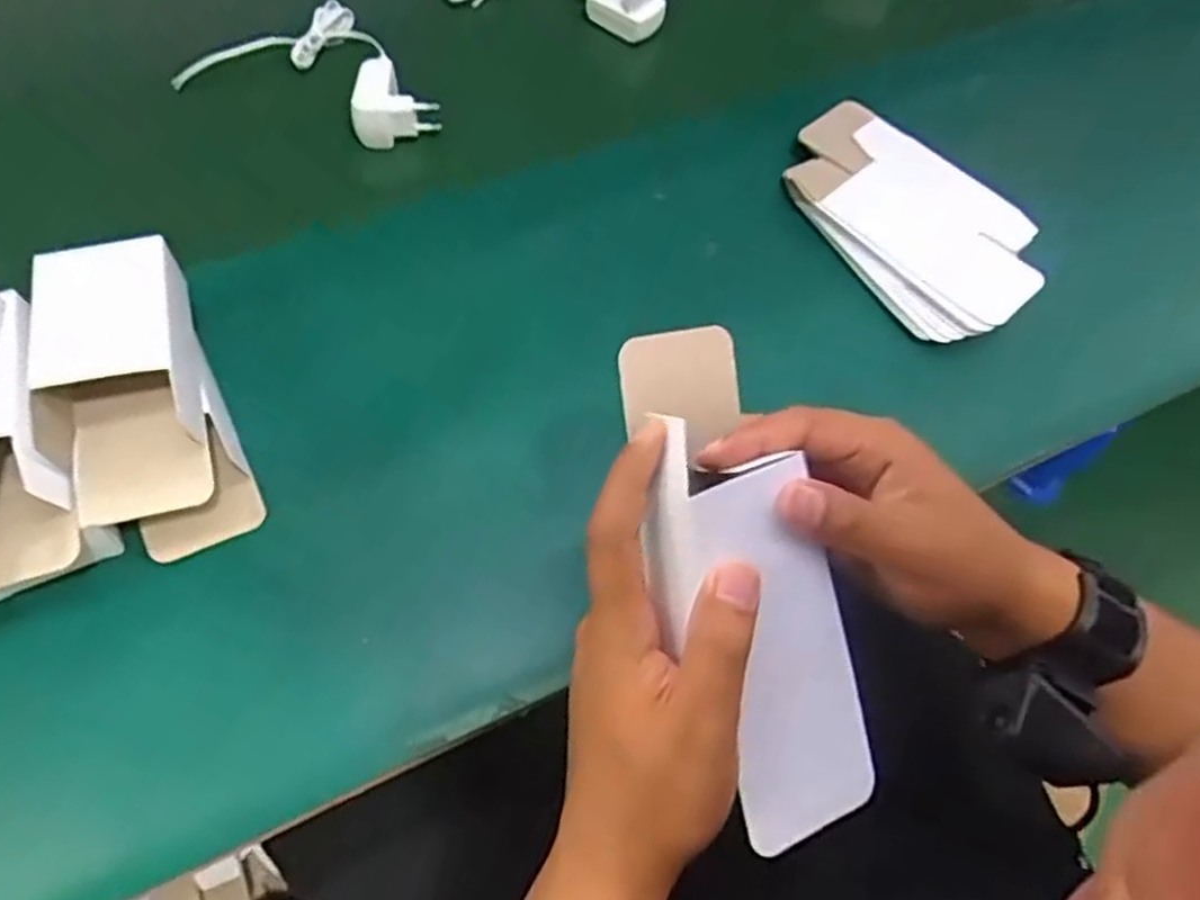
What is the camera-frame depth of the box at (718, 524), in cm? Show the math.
Edge pixels: (678, 330), (802, 843)
Physical size across the line of sight ≈ 20.8 cm
Apparent size = √((802 − 678)² + (843 − 330)²) = 528 px
Focal length ≈ 820 px
Depth = focal length × physical size / apparent size = 820 × 20.8 / 528 = 32.3 cm
